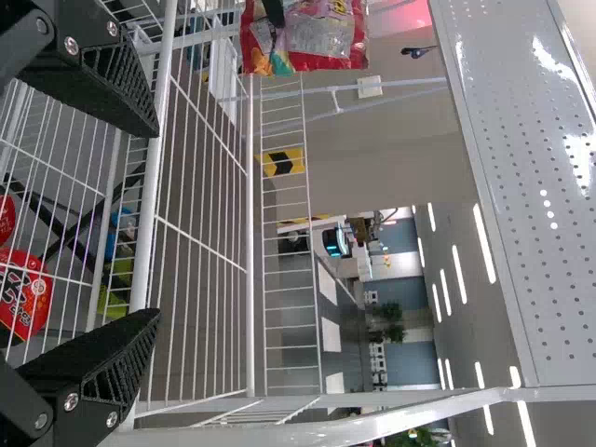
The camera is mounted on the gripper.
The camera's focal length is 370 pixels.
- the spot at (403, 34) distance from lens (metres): 1.88
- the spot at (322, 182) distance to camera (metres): 2.00
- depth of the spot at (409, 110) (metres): 1.73
